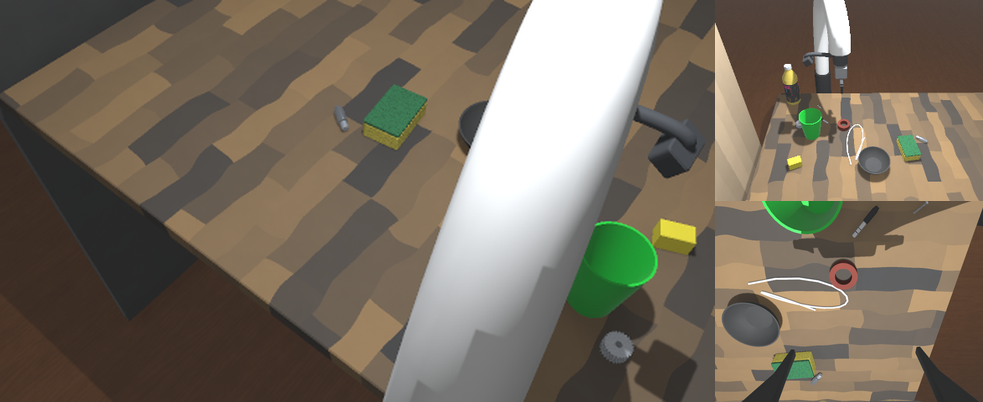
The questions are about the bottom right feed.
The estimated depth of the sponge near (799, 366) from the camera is 41.3cm.
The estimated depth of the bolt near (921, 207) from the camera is 26.9cm.
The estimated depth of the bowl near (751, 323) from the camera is 38.5cm.
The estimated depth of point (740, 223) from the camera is 28.3cm.
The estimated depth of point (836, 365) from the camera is 46.3cm.
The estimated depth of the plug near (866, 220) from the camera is 27.2cm.
